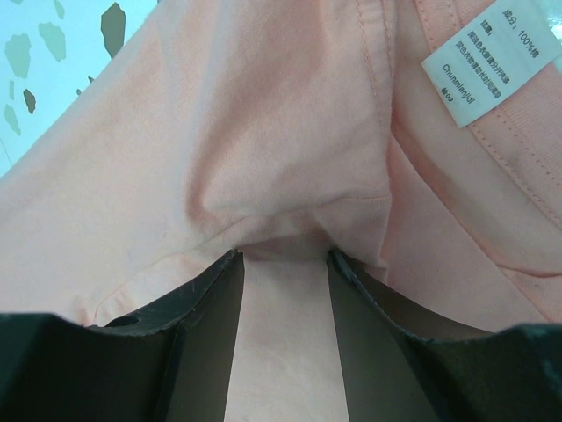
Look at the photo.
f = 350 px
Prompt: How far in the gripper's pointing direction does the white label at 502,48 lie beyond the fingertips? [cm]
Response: It's 2.7 cm.

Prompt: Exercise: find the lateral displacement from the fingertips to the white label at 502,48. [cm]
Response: About 6.9 cm to the right.

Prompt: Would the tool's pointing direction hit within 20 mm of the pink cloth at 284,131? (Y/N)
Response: N.

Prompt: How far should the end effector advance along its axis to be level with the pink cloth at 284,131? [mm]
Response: About 28 mm along the axis.

